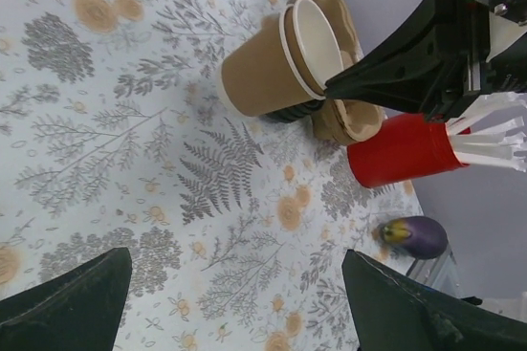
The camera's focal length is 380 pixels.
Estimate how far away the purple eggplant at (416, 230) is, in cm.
66.3
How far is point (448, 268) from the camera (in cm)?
80.8
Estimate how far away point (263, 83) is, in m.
0.340
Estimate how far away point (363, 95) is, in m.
0.316
